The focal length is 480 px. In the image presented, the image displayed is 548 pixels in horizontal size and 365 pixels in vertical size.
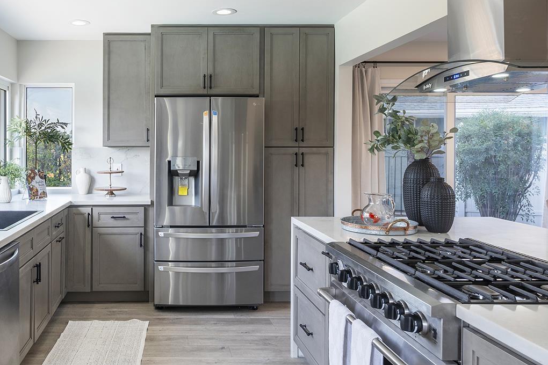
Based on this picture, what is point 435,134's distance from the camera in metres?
2.83

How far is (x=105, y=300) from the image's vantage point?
416 cm

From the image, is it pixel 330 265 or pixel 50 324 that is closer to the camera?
pixel 330 265

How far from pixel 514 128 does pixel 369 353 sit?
458 centimetres

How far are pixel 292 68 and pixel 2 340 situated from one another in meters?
3.18

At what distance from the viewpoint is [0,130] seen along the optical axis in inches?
166

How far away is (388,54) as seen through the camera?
503 cm

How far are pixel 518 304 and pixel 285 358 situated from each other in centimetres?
200

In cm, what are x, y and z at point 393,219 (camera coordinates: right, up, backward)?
(58, -18, -266)

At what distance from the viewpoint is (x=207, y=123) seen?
13.1ft

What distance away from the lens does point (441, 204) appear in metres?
2.70

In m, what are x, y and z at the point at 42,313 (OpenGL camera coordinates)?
(-1.62, -0.91, -3.16)

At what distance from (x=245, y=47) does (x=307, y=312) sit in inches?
95.2

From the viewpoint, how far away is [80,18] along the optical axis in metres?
3.74

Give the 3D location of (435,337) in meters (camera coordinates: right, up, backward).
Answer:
(0.44, -0.44, -1.54)

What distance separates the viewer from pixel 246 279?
418cm

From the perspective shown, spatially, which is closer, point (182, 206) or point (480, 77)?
point (480, 77)

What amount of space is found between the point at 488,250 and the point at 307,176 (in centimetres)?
231

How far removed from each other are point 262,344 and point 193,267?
931 mm

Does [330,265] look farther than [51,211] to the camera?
No

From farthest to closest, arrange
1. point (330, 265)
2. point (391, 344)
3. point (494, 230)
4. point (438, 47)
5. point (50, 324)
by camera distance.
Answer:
1. point (438, 47)
2. point (50, 324)
3. point (494, 230)
4. point (330, 265)
5. point (391, 344)

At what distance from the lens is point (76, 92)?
14.8 ft

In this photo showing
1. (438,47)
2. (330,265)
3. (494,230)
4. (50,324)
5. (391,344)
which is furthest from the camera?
(438,47)
